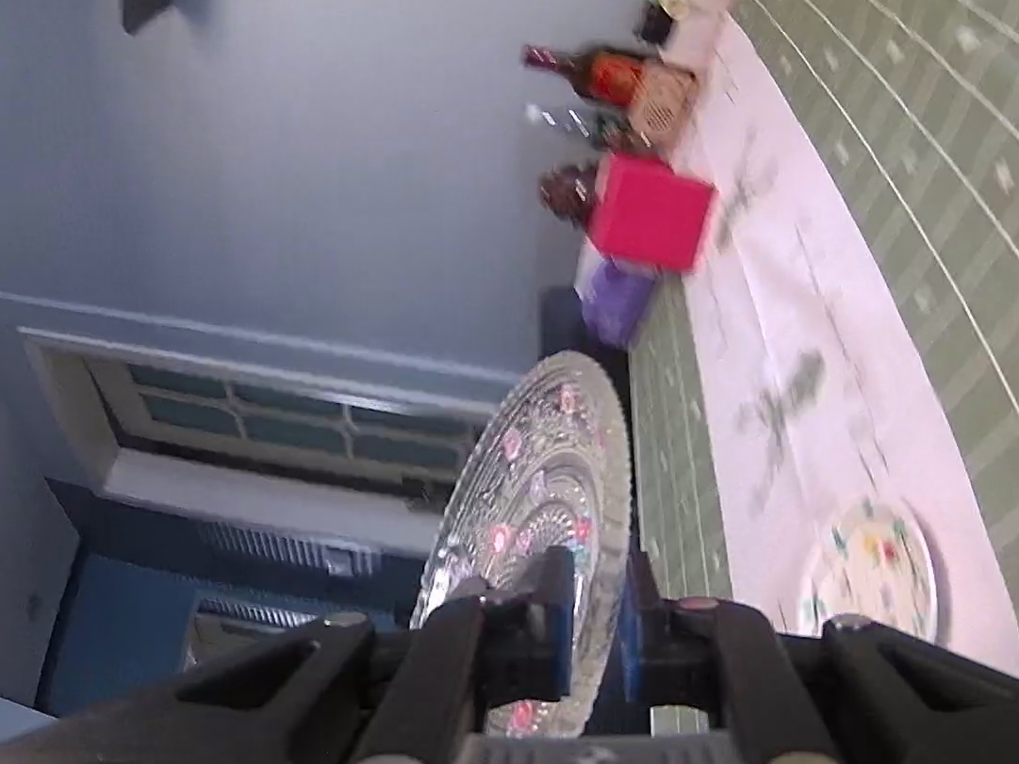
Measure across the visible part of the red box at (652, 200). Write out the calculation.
Real span ≈ 12.7 cm
Edge pixels: (639, 264), (661, 161)
Span in pixels = √((661 - 639)² + (264 - 161)²) = 105 px
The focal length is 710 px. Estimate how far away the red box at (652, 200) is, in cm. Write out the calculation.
Depth = focal length · real span / span in pixels = 710 · 12.7 / 105 = 85.9 cm
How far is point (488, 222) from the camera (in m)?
1.26
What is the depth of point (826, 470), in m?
0.50
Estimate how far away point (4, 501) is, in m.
1.66
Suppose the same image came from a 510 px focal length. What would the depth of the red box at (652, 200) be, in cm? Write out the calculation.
Depth = focal length · real span / span in pixels = 510 · 12.7 / 105 = 61.7 cm
